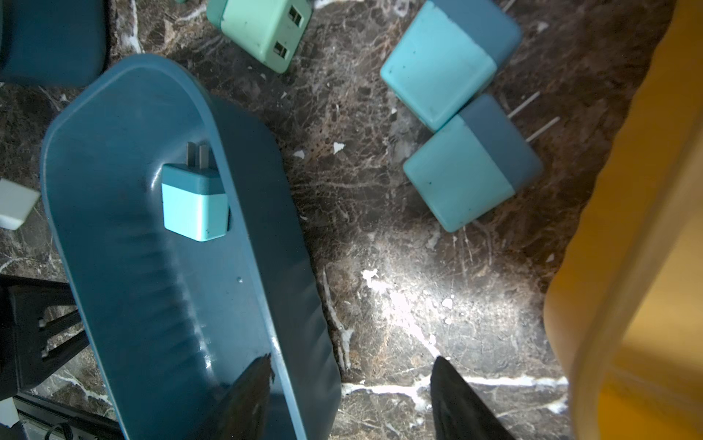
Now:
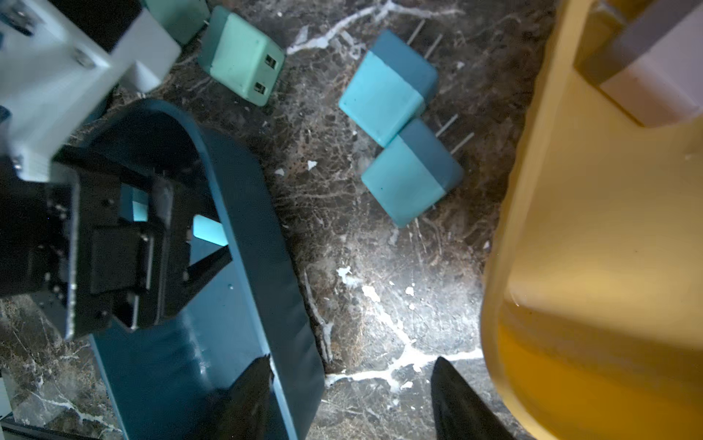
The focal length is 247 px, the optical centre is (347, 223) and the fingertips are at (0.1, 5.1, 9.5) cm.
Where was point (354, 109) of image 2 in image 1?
[402, 79]
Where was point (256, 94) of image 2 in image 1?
[276, 58]
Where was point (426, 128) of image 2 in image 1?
[497, 107]
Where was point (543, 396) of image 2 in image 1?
out of view
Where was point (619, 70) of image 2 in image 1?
out of view
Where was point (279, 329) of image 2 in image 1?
[296, 332]
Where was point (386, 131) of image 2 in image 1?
[442, 109]
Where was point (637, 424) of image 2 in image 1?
out of view
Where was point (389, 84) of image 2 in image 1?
[453, 47]
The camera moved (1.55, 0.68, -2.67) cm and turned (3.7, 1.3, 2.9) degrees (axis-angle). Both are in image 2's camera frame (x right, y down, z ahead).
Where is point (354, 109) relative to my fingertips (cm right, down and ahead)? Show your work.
In image 1: (402, 79)
Lens distortion: small
Without the rotation = (402, 79) rotated by (-3.7, -1.3, -2.9) degrees = (388, 98)
Parallax in x = 388 - 354 = 34 px
Pixels from centre = 388 - 347 = 41 px
Depth = (focal length · move right - pixels from centre · move ahead) / parallax = (247 · 1.55 - 41 · (-2.67)) / 34 = (382.85 - (-109.47)) / 34 = 492.32 / 34 = 14.5 cm
Right of the camera ≈ 0.4 cm
Down from the camera ≈ -6.3 cm
Offset = (right, down, depth) - fingertips = (0.4, -6.3, 14.5) - (0.1, 5.1, 9.5) = (0.3, -11.4, 5.0) cm
If I closed now, would that point be between the fingertips? no
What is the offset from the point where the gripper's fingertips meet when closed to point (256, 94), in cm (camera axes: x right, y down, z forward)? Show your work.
In image 1: (276, 58)
Lens distortion: small
Without the rotation = (276, 58) rotated by (-3.7, -1.3, -2.9) degrees = (265, 83)
Parallax in y = 83 - 94 = -11 px
Pixels from centre = 83 - 223 = -140 px
Depth = (focal length · move down - pixels from centre · move ahead) / parallax = (247 · 0.68 - (-140) · (-2.67)) / (-11) = (167.96 - 373.8) / (-11) = -205.84 / (-11) = 18.7 cm
Right of the camera ≈ -6.9 cm
Down from the camera ≈ -9.1 cm
Offset = (right, down, depth) - fingertips = (-6.9, -9.1, 18.7) - (0.1, 5.1, 9.5) = (-7.0, -14.2, 9.2) cm
If I closed now, would that point be between the fingertips? no
